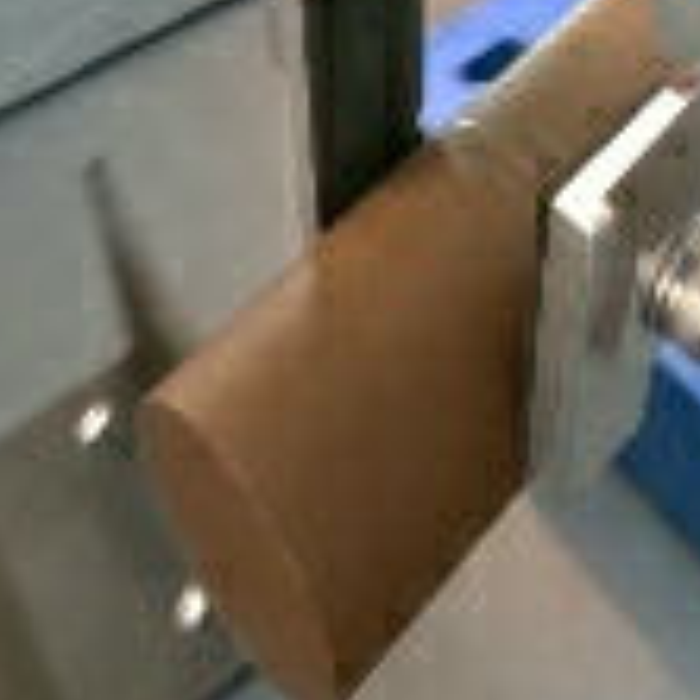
Given the spot at 646,545 and the spot at 381,274, return the one closer to the camera.
=> spot at 381,274
how about the spot at 110,104, is it farther than 120 centimeters from the camera
=> no
What's the distance to the spot at 450,413 from the camera position (cm)? Leave out the unit.
=> 12.4
So how far away from us is the spot at 438,116 in this picture (cm)? Leave out the unit.
=> 39.0
Does the spot at 577,312 fall at a range of less than 5 centimeters from the camera?
=> no
So how far away from us is the spot at 438,375 in this picture (cm)? Leave out the unit.
=> 12.4
